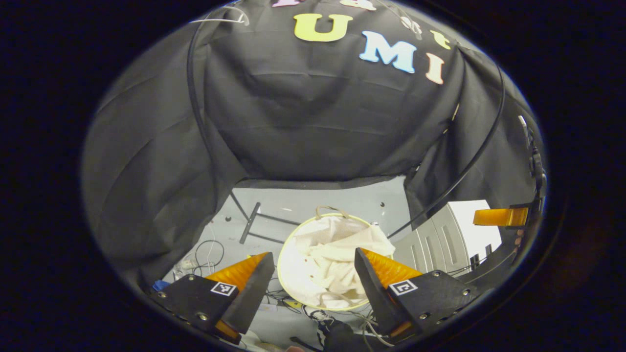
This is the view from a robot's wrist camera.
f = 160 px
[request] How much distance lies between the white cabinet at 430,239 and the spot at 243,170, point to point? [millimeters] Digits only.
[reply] 1311
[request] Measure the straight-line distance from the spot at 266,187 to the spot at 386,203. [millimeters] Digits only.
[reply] 986
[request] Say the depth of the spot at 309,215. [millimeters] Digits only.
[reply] 1014
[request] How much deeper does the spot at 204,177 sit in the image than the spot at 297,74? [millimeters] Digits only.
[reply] 176
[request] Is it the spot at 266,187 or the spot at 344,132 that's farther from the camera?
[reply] spot at 266,187
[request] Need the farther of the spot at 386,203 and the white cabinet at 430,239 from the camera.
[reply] spot at 386,203
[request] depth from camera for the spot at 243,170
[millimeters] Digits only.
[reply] 1151
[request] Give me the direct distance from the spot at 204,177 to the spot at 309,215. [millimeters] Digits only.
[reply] 755
